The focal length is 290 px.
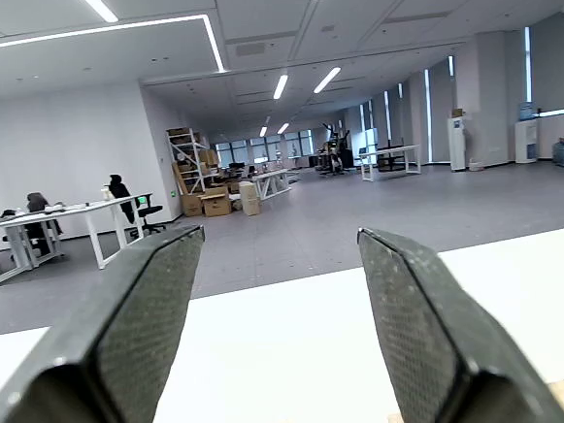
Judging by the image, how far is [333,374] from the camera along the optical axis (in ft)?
0.88

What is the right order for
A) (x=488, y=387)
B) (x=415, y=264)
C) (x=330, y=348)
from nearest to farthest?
(x=488, y=387) → (x=415, y=264) → (x=330, y=348)

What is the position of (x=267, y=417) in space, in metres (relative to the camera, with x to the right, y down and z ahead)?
(-0.012, 0.167, 0.233)

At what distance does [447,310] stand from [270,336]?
314 millimetres

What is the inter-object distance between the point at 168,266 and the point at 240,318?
33.7cm

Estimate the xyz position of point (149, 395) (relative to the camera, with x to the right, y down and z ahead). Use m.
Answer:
(-0.030, 0.041, 0.065)

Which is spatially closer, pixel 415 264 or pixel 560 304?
pixel 415 264

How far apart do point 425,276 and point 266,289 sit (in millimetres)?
411

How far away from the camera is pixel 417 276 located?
6.3 centimetres

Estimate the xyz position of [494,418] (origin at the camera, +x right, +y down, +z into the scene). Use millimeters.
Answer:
(34, 33, 45)

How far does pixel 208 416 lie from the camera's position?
24.3cm

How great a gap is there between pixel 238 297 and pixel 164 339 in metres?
0.39

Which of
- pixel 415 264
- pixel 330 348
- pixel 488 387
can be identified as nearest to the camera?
pixel 488 387

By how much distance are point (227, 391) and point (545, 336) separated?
11.99 inches

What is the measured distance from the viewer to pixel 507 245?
0.48 meters

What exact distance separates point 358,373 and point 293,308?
0.461 feet

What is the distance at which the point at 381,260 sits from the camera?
0.260 ft

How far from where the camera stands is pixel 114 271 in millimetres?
66

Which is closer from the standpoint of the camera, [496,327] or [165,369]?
[496,327]

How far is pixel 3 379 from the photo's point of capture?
0.33 m

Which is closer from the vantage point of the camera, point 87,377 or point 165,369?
point 87,377

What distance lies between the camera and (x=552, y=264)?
398 millimetres

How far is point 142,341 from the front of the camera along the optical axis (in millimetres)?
63
